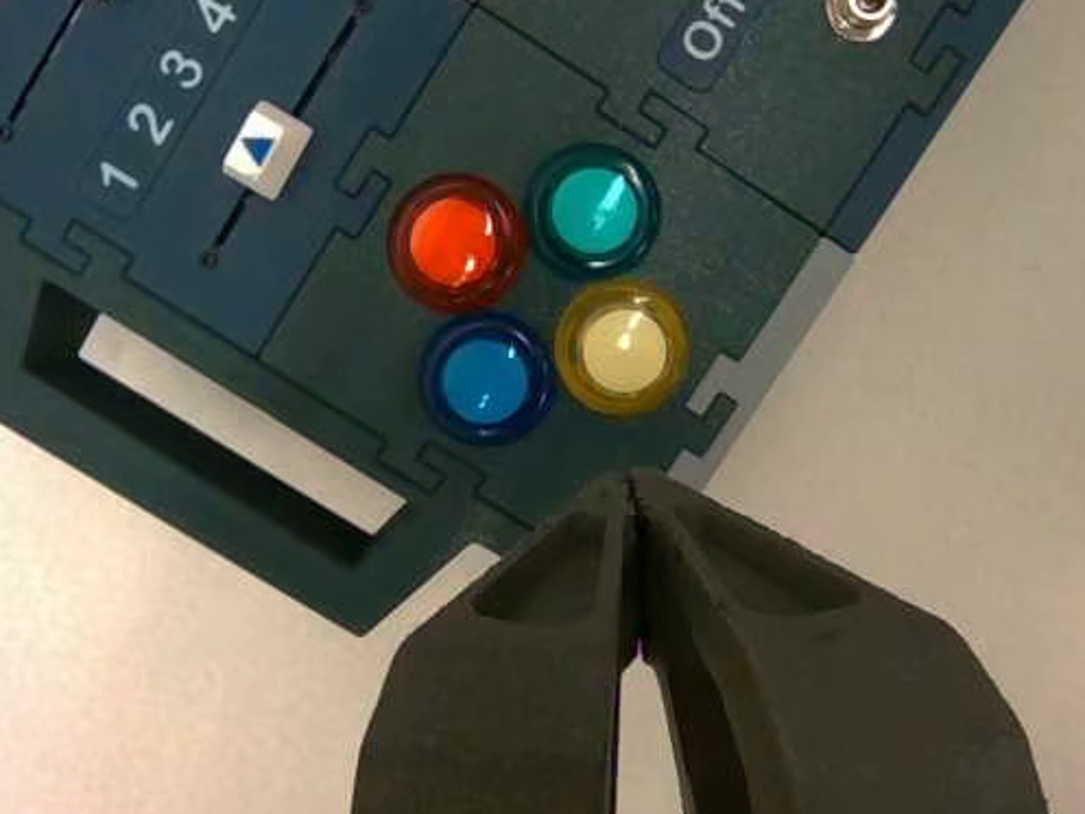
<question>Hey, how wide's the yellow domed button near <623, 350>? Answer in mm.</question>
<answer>It's about 32 mm across.</answer>
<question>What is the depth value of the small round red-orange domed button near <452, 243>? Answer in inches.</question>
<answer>Looks like 8.7 in.</answer>
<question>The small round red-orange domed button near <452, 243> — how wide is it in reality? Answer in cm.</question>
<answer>Best guess: 3.2 cm.</answer>
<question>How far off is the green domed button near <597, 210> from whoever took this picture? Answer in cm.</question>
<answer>About 21.9 cm.</answer>
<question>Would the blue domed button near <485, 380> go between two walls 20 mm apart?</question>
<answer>no</answer>
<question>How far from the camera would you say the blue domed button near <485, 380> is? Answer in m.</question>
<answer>Somewhere near 0.224 m.</answer>
